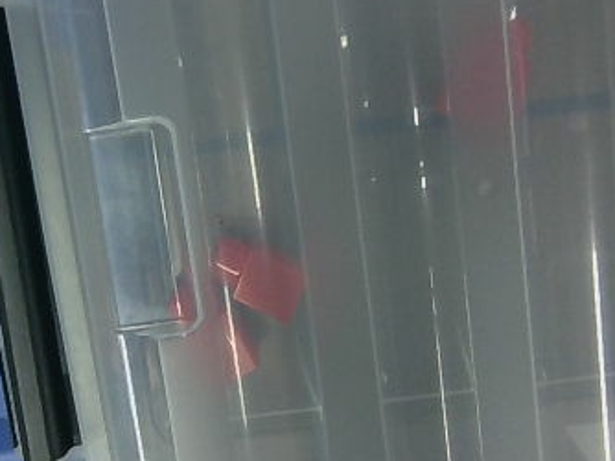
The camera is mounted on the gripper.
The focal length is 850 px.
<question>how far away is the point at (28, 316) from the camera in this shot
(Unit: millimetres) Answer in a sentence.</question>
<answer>Its depth is about 321 millimetres.</answer>
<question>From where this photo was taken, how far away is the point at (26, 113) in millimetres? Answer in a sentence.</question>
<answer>It's 314 millimetres away.</answer>
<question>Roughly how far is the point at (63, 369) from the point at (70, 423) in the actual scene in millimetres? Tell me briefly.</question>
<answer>Close to 22 millimetres.</answer>
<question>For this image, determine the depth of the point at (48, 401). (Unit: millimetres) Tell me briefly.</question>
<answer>Looks like 327 millimetres.</answer>
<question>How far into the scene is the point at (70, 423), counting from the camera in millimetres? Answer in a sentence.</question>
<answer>It's 334 millimetres away.</answer>
